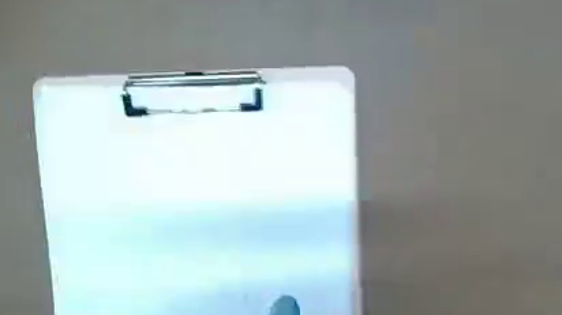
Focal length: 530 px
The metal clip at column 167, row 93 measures 3 centimeters across.
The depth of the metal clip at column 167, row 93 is 36 centimeters.
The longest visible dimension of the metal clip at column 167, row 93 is 10 centimeters.
